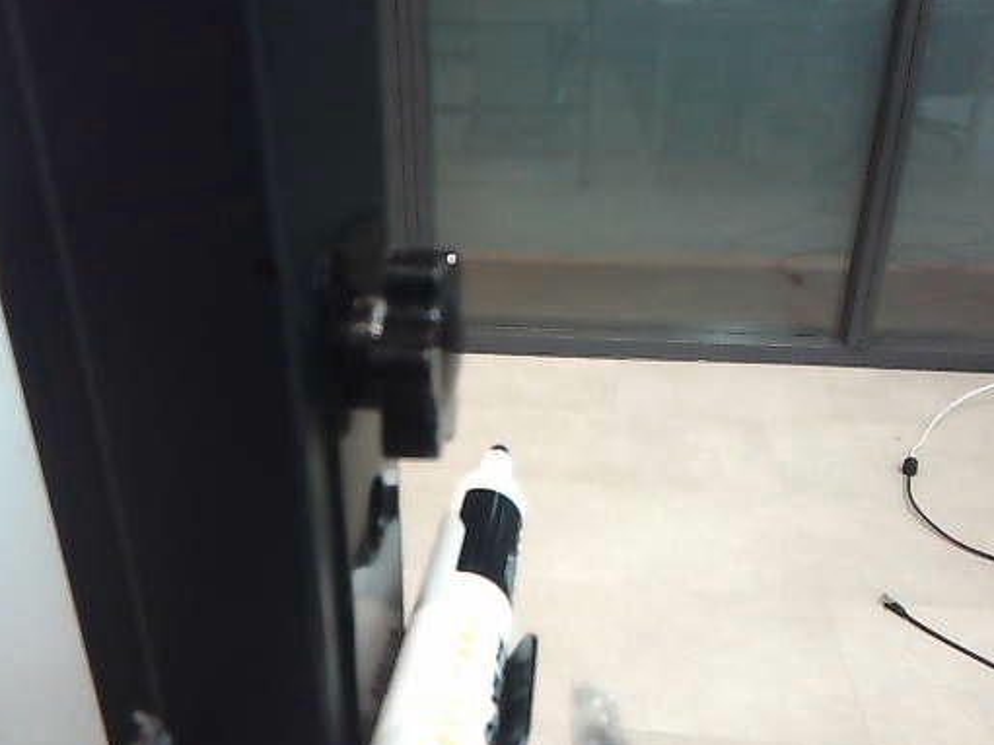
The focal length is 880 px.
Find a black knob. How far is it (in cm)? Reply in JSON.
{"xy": [407, 325], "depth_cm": 8.9}
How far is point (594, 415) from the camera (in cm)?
200.5
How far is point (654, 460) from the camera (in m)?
1.82
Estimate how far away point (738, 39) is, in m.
1.93
